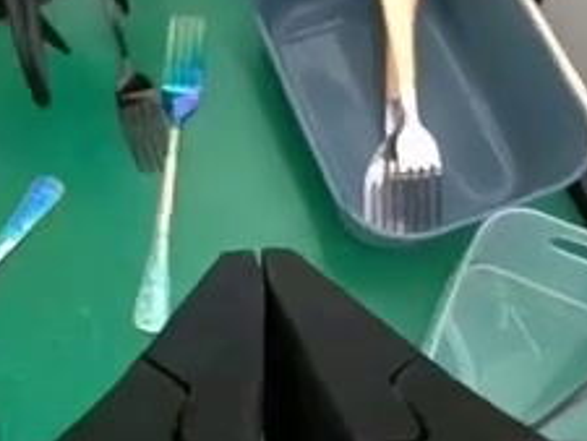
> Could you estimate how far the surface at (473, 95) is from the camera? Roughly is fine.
56 cm
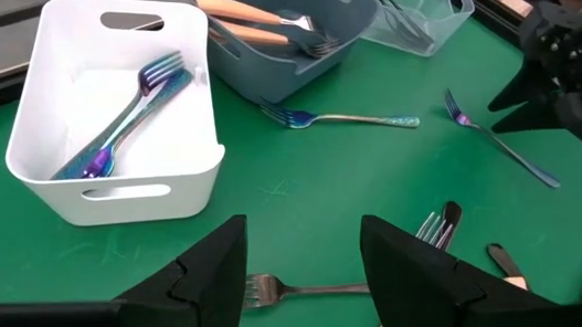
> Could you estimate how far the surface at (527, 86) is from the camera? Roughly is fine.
44 cm
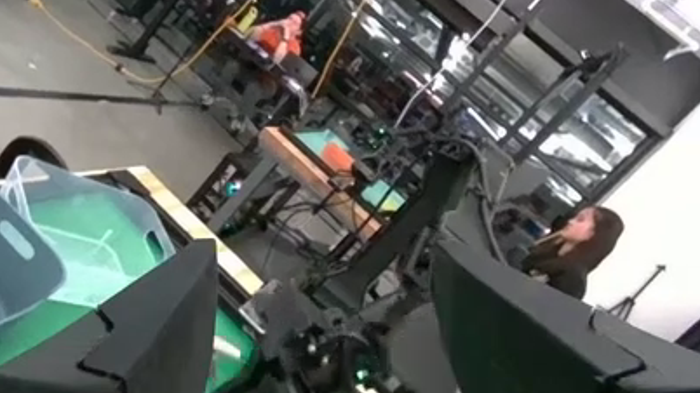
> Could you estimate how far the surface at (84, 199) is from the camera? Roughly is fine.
69 cm
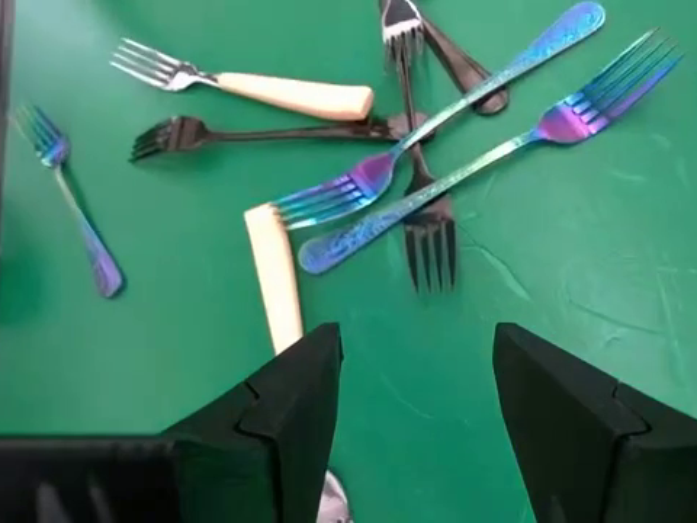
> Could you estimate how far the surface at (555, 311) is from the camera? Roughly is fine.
20 cm
